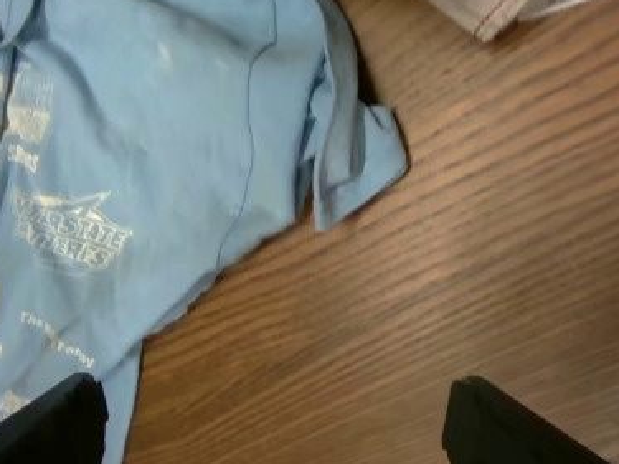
Estimate how far the light blue T-shirt @ (98, 134) sits to the left or right of the gripper tips.
Options: 11.9 cm to the left | 11.9 cm to the right
11.9 cm to the left
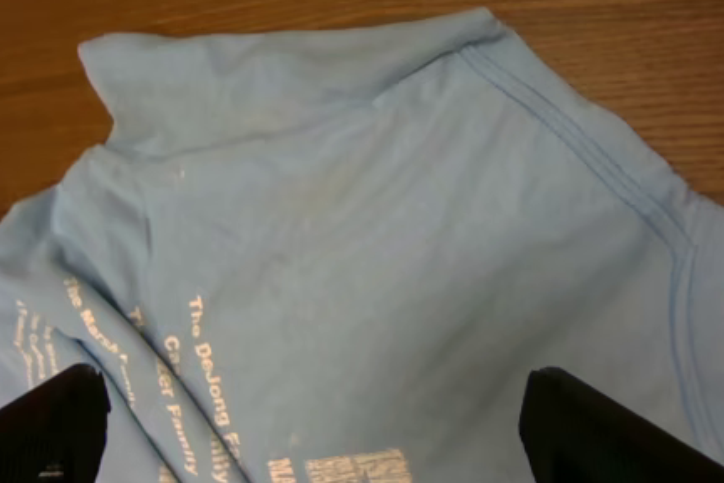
Estimate how far the light blue T-shirt @ (361, 228) sits to the left or right of the gripper tips.
Options: 2.3 cm to the right | 2.3 cm to the left
2.3 cm to the right
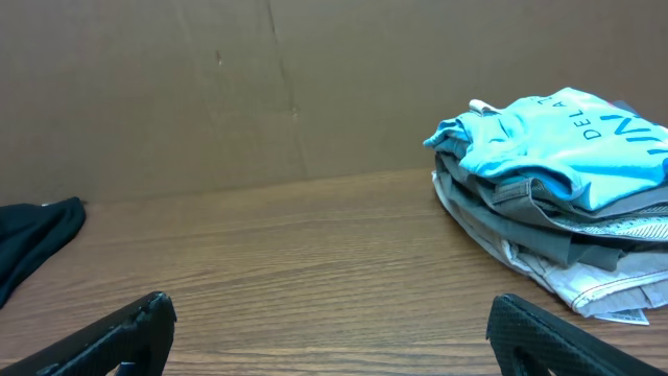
Estimate how far the light blue T-shirt @ (562, 139) sits to the left or right of the gripper tips.
Options: 24.4 cm to the right | 24.4 cm to the left
24.4 cm to the right
